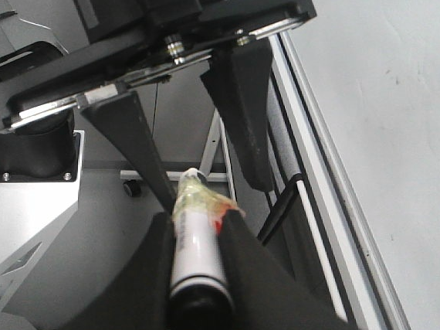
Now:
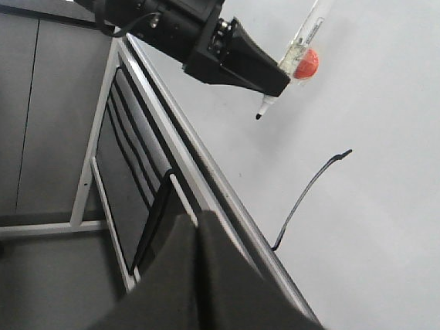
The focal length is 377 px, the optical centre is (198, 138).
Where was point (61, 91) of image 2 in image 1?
hidden
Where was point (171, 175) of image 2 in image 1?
[299, 181]
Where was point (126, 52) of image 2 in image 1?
hidden
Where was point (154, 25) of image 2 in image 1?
moved
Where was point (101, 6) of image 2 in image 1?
moved
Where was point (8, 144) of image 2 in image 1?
[142, 99]
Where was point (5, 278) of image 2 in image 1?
[140, 217]
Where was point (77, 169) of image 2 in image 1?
[206, 125]
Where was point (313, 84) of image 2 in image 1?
out of view
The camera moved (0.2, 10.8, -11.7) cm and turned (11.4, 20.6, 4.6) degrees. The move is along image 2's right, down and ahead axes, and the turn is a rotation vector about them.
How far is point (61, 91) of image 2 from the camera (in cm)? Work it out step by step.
Same point in image 1: hidden, so can't triangulate
Depth by eye ≈ 105.8 cm
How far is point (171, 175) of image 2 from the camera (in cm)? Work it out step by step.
Same point in image 1: (299, 181)
Lens distortion: small
Corrected for the turn = (299, 181) rotated by (-11.4, -20.6, -4.6) degrees = (168, 255)
Parallax in y = 255 − 175 = 80 px
Pixels from centre = 255 − 138 = 117 px
Depth = (focal length × move down − pixels from centre × move ahead) ÷ parallax = (377 × 10.8 − 117 × (-11.7)) ÷ 80 = (4071.6 − (-1368.9)) ÷ 80 = 5440.5 ÷ 80 = 68.0 cm
